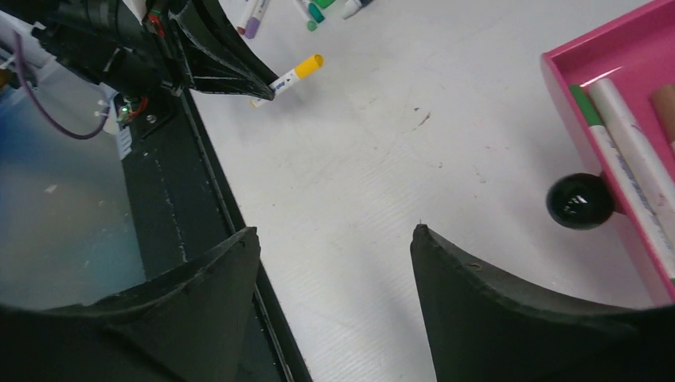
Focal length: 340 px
Prompt: Say the black knob is blown rightward. Does it drift toward the middle or the edge of the image?
Response: the edge

Prompt: If the camera had to face away from the black knob, which way would it rotate, left or right?
Response: left

Prompt: Would the centre of the photo get closer to the pink drawer at pixel (624, 52) if the pink drawer at pixel (624, 52) were nudged slightly leftward?
Response: yes

Prompt: First claim: the yellow cap at pixel (313, 63) is not nearer the camera than the black knob. Second claim: the black knob is not nearer the camera than the yellow cap at pixel (313, 63). Which is mistaken, the first claim or the second claim?
Response: the second claim

